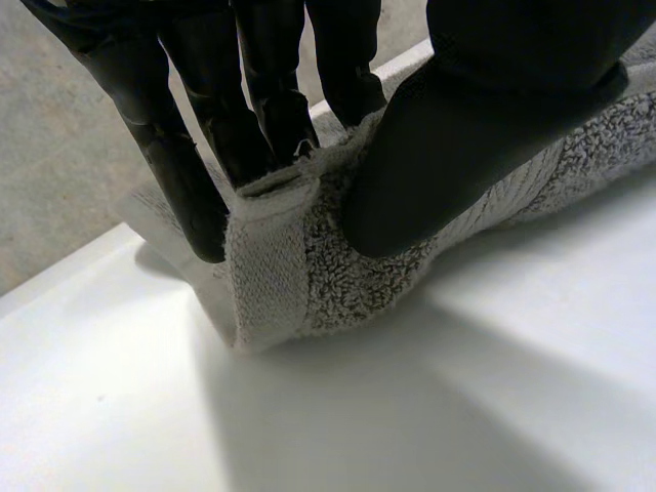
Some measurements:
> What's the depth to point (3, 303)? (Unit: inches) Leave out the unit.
19.3
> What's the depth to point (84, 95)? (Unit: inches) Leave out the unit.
20.7
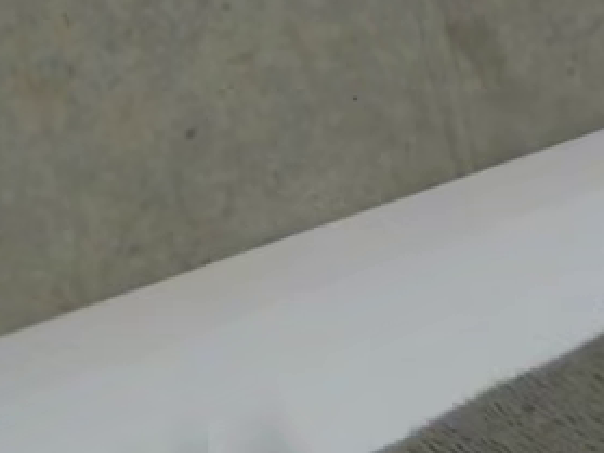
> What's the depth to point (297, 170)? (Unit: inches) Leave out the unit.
26.3
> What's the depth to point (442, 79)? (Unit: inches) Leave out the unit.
26.8
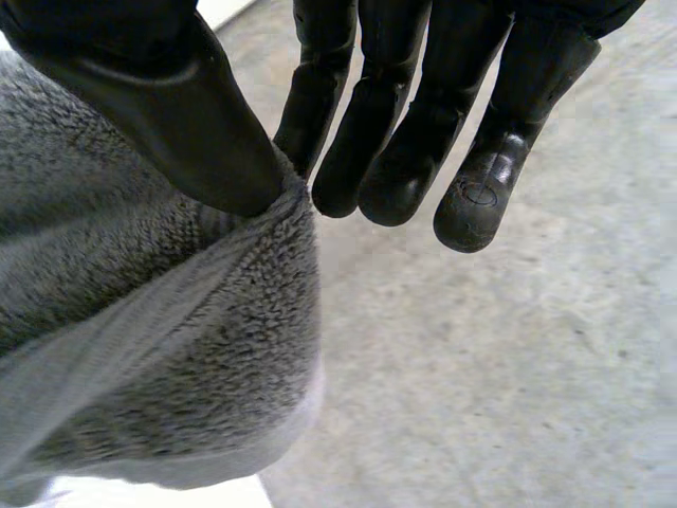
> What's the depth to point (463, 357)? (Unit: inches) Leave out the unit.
26.0
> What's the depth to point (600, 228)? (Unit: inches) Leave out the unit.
25.6
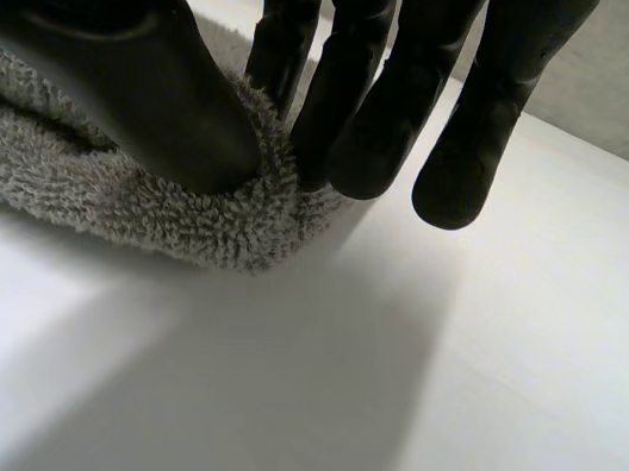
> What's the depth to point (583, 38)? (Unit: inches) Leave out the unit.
22.0
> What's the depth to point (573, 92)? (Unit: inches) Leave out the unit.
23.0
